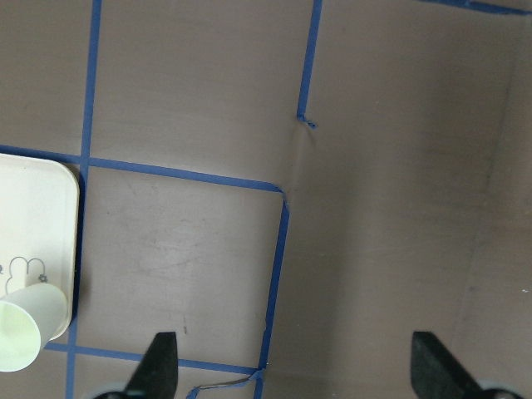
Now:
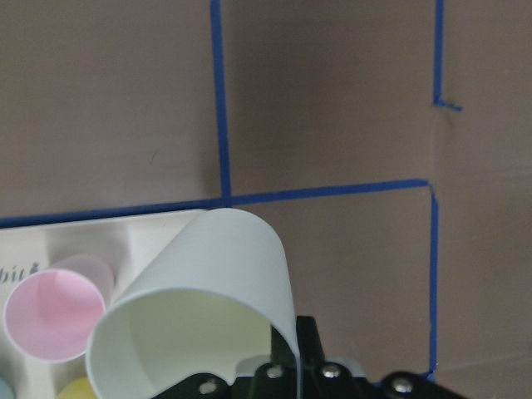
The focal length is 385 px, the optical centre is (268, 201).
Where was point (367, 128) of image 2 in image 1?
[229, 123]
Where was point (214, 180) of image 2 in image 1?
[76, 139]
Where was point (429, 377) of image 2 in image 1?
[255, 374]
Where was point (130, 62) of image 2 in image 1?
[21, 21]
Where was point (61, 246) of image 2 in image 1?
out of view
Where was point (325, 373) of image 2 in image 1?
on the gripper
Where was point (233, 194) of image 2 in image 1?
[91, 155]
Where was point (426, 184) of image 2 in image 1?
[279, 190]
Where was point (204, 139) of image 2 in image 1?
[73, 100]
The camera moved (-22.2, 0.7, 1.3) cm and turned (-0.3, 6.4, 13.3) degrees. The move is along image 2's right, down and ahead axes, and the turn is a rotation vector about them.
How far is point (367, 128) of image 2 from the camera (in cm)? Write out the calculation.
Match in image 1: (229, 123)
Lens distortion: small
With the camera's turn undone = (229, 123) rotated by (0.3, -6.4, -13.3) degrees = (168, 136)
Shift in x = 168 - 367 = -199 px
Pixels from centre = 168 - 268 = -100 px
Depth = (focal length * move right - pixels from centre * move ahead) / shift = (385 * (-22.2) - (-100) * 1.3) / (-199) = (-8547 - (-130)) / (-199) = -8417 / (-199) = 42.3 cm
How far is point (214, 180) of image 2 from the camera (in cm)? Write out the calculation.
Match in image 1: (76, 139)
Lens distortion: small
With the camera's turn undone = (76, 139) rotated by (0.3, -6.4, -13.3) degrees = (9, 187)
Shift in x = 9 - 214 = -205 px
Pixels from centre = 9 - 268 = -259 px
Depth = (focal length * move right - pixels from centre * move ahead) / shift = (385 * (-22.2) - (-259) * 1.3) / (-205) = (-8547 - (-336.7)) / (-205) = -8210.3 / (-205) = 40.1 cm
